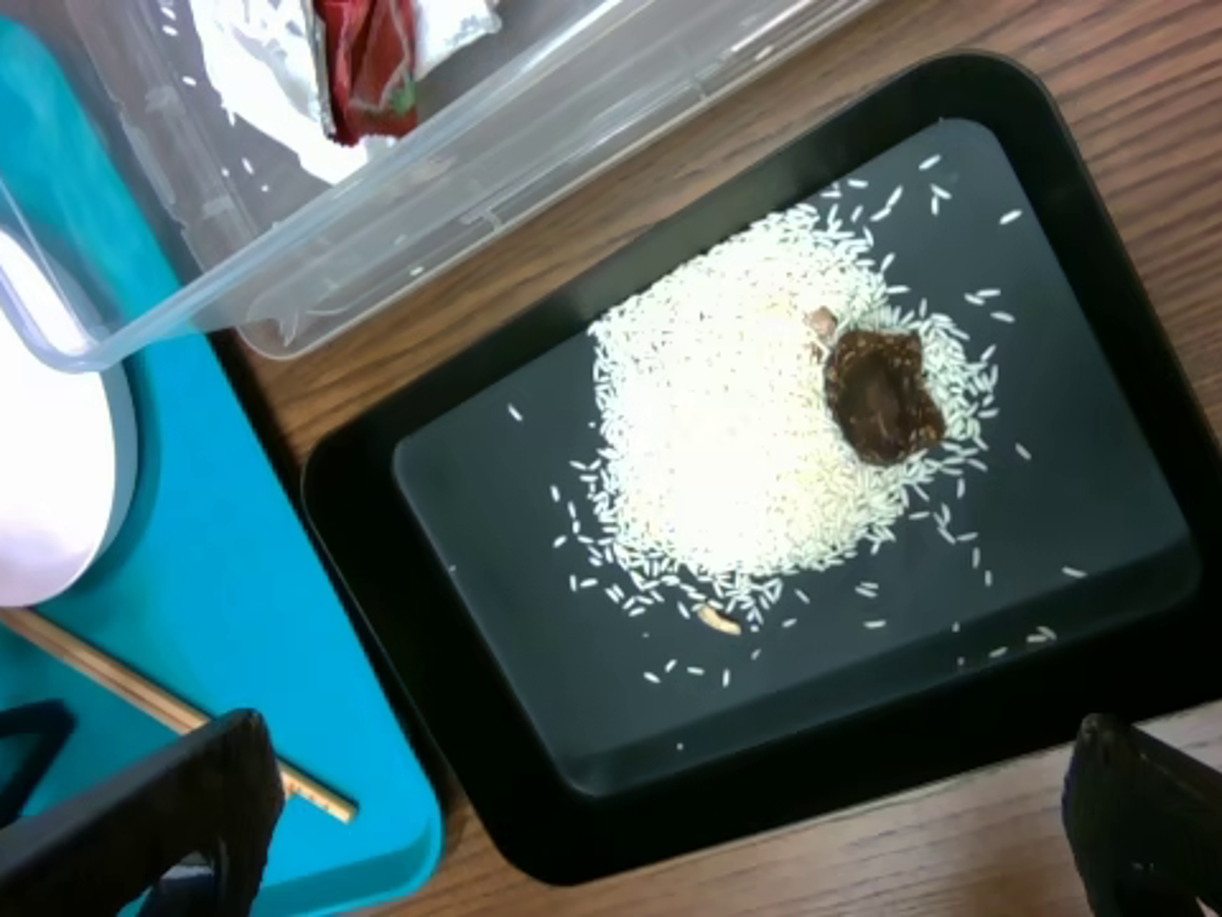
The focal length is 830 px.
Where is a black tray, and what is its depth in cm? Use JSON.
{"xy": [619, 773], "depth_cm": 33.2}
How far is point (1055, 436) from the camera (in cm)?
25.4
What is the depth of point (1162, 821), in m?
0.077
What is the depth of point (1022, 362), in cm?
25.1
